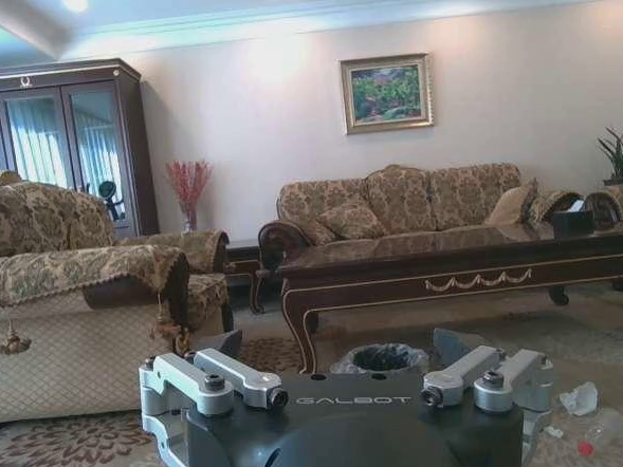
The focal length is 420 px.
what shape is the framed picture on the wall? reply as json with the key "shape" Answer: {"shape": "rectangle"}
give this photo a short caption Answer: living room with floral sofas and dark wood furniture
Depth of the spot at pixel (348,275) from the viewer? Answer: 5.7ft from the camera.
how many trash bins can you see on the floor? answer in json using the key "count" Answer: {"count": 1}
